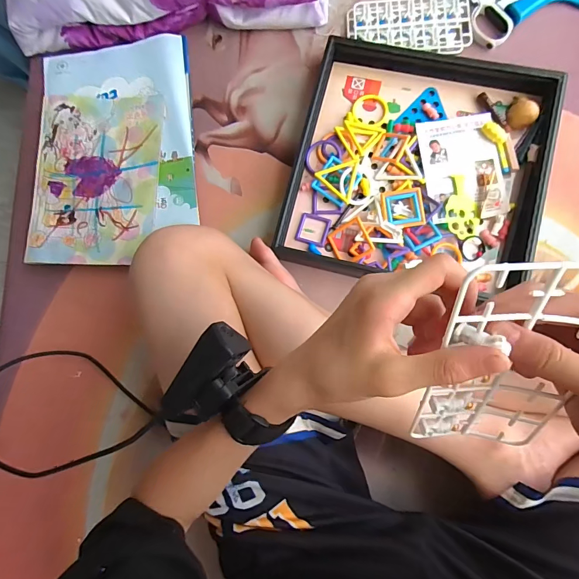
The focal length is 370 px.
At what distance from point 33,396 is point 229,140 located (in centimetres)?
42.3

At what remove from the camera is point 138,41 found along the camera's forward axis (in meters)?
0.520

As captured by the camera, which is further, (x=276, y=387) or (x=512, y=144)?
(x=512, y=144)

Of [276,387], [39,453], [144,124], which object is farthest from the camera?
[144,124]

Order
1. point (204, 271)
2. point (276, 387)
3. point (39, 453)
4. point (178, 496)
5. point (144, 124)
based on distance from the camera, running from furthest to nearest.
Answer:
point (144, 124) → point (39, 453) → point (204, 271) → point (178, 496) → point (276, 387)

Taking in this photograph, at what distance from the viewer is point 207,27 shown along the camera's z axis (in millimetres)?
535

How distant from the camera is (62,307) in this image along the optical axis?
0.502m

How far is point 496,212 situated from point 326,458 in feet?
1.161

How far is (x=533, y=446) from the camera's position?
364mm

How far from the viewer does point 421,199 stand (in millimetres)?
458

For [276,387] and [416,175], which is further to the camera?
[416,175]

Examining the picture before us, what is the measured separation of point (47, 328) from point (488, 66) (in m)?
0.659

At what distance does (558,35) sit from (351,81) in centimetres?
28.0

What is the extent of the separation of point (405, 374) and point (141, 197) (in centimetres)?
42.4

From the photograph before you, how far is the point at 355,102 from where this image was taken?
1.640ft

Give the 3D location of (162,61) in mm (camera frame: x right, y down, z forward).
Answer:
(-177, -319, 517)

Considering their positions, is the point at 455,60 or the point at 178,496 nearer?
the point at 178,496

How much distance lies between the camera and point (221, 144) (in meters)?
0.512

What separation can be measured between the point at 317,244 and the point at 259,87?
239 millimetres

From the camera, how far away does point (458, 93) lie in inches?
19.22

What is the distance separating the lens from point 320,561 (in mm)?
312

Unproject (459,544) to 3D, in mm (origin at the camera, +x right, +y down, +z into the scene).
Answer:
(160, 240, 349)

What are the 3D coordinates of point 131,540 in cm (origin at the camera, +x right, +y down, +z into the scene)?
(-10.7, 17.1, 25.2)
